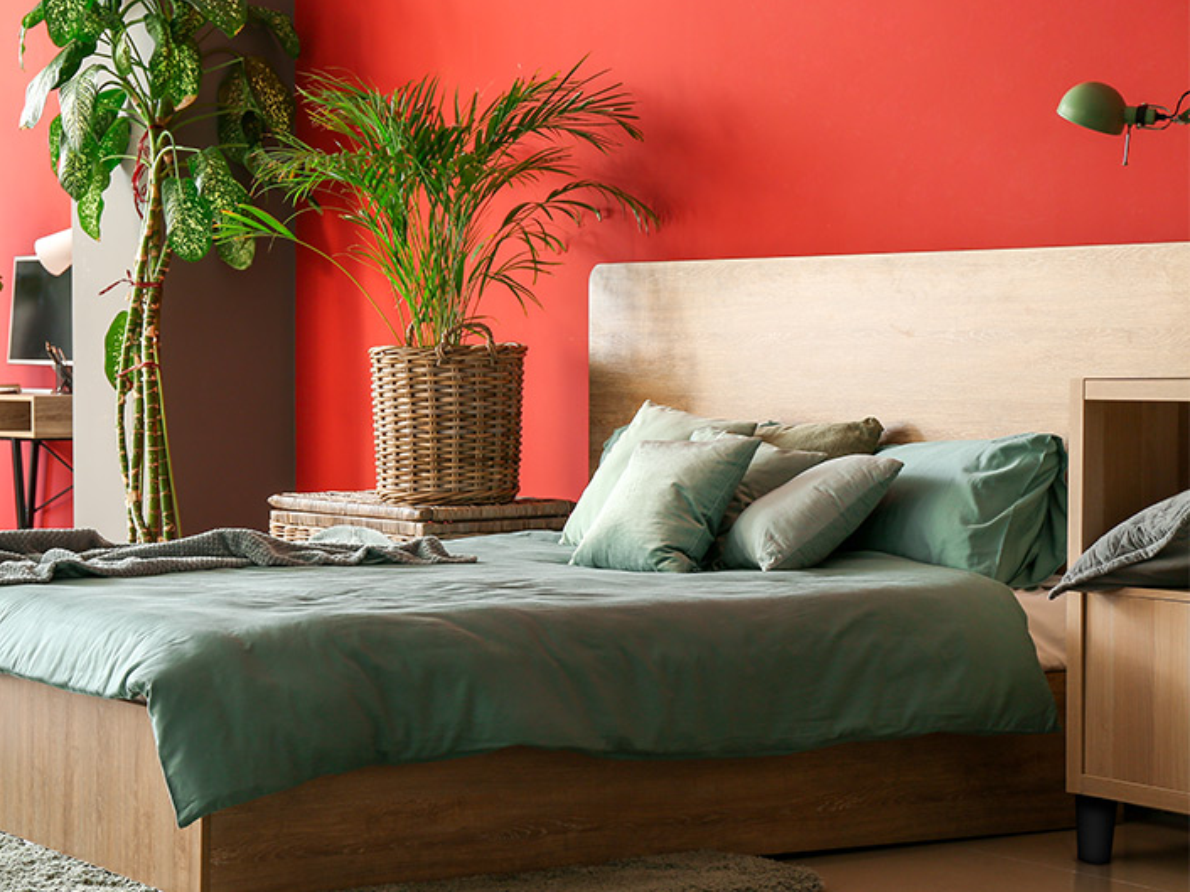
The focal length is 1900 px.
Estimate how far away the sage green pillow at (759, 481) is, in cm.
384.8
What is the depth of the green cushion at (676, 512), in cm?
375.8
